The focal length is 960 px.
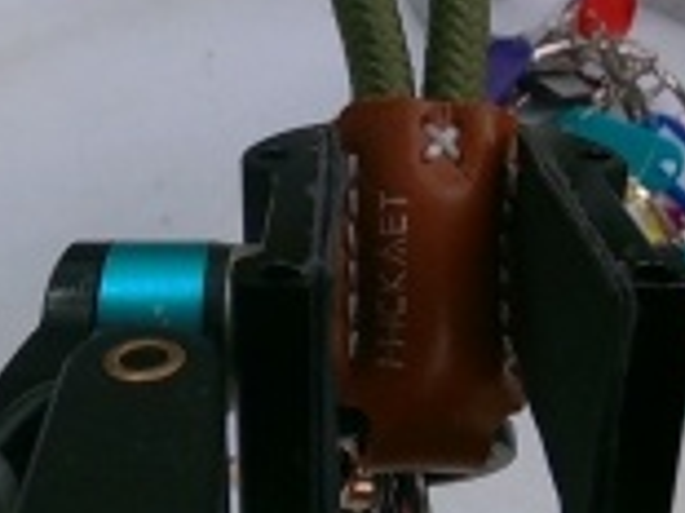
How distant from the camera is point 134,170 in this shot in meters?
0.30

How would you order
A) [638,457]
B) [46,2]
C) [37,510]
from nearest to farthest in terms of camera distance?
[37,510] → [638,457] → [46,2]

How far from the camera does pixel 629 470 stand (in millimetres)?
81

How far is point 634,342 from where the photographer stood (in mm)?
77

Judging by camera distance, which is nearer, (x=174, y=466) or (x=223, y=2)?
(x=174, y=466)

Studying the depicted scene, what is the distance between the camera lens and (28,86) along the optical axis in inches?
11.68

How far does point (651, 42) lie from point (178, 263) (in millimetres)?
333

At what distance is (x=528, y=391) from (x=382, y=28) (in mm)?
42

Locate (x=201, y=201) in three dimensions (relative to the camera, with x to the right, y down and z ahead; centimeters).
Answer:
(-4.4, -1.8, 29.9)

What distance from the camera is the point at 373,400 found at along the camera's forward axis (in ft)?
0.33

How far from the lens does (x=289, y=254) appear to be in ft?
0.26

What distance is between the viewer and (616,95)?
0.33 m

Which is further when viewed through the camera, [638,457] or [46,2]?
[46,2]

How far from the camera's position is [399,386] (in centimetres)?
10.1

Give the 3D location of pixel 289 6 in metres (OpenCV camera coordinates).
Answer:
(-0.019, -0.089, 0.335)

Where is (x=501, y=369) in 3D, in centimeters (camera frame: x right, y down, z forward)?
(1.7, 1.2, 10.5)

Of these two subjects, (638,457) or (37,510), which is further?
(638,457)

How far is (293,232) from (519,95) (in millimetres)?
264

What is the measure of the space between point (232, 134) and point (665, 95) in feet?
0.57

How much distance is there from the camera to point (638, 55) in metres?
0.34

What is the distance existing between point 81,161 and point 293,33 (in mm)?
89

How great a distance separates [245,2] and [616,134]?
0.14 metres

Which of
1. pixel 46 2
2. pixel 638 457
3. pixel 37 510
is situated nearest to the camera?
pixel 37 510
